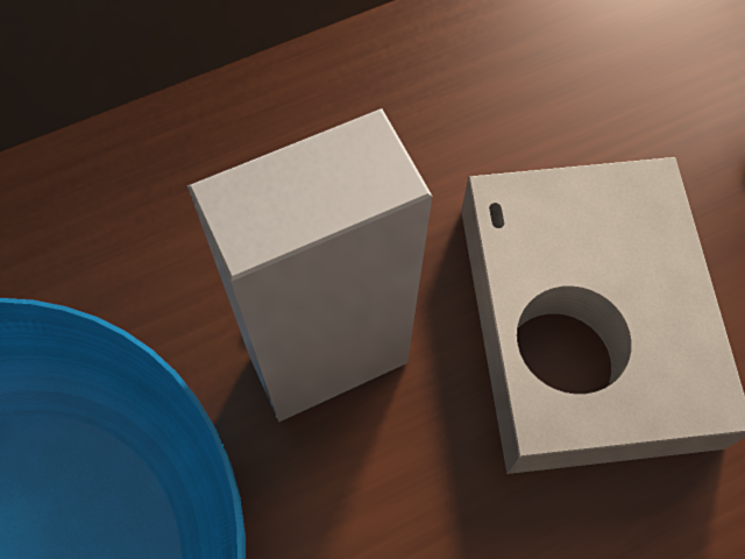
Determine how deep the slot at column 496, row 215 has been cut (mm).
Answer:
7
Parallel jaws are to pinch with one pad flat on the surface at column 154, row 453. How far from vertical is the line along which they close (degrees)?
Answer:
37
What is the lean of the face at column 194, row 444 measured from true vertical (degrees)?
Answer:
33
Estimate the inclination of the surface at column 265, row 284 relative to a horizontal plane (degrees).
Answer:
90
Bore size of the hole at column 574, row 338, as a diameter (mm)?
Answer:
40
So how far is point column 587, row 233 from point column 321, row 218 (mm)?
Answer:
144
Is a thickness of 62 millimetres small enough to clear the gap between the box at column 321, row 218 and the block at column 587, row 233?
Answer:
No
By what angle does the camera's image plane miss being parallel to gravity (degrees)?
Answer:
66
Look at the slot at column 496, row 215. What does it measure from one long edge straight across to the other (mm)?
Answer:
5
